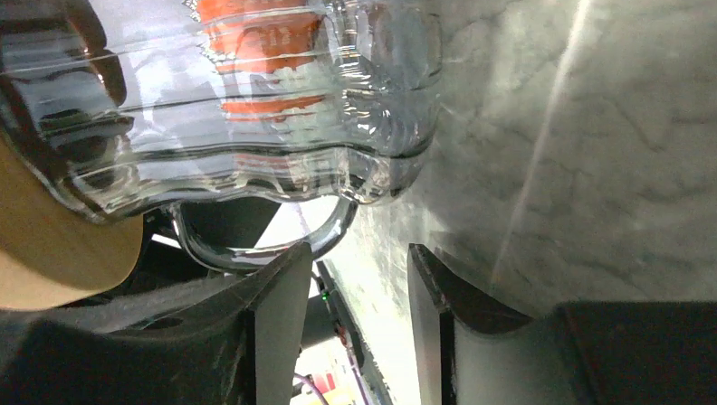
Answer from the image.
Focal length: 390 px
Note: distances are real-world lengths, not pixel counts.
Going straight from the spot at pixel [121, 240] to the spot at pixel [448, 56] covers 11.2 centimetres.
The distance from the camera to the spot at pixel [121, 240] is 12.5 centimetres.
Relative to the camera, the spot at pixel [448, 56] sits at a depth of 9.8 centimetres.
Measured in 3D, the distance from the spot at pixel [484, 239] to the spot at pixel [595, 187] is 4.4 centimetres.
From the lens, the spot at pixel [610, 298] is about 6.9 centimetres away.
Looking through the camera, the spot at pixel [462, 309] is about 8.1 centimetres away.
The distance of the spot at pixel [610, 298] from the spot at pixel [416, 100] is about 6.2 centimetres.
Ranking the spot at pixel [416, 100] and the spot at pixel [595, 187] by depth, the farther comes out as the spot at pixel [416, 100].
